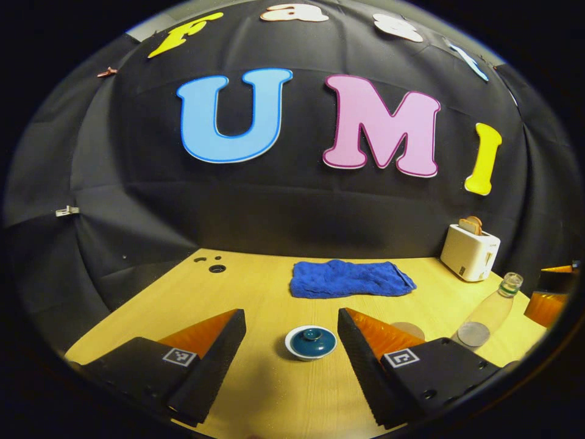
> From the camera, how far is the surface at [308, 267]?
That's 559 mm.
> How much distance lies between the surface at [308, 267] and the surface at [319, 194], point to point?
I get 241 mm.
> What's the camera's distance to the surface at [319, 194]?
Depth: 554 mm.
> The surface at [304, 272] is how far from the surface at [445, 277]?
About 493 mm, straight-line.
> Could you check which is nearer to the camera, the surface at [262, 229] or the surface at [304, 272]?
Closer: the surface at [304, 272]
> Does the gap between the lens and the surface at [440, 264] exceed 1000 mm?
No
> Determine whether the surface at [206, 216] is positioned at a distance of less than 1000 mm from the camera.
Yes
> the depth at the surface at [445, 277]?
Close to 489 mm.
